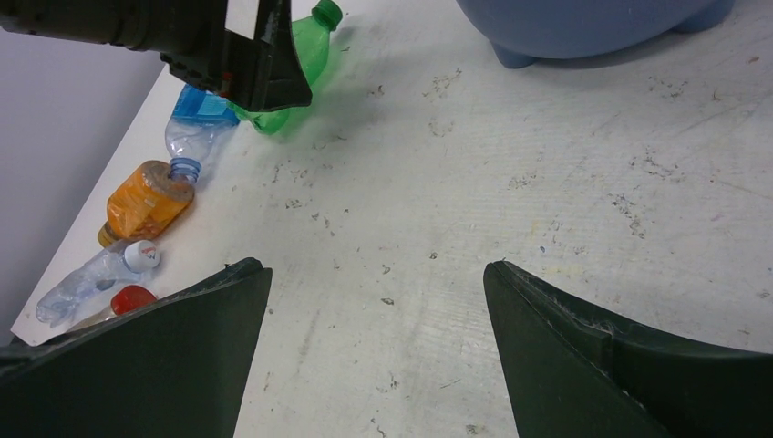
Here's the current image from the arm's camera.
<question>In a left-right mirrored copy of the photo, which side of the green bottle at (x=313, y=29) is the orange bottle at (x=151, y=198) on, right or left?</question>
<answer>Right</answer>
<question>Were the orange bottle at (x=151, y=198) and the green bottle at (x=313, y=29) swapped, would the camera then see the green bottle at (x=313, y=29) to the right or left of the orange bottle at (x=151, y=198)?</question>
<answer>Left</answer>
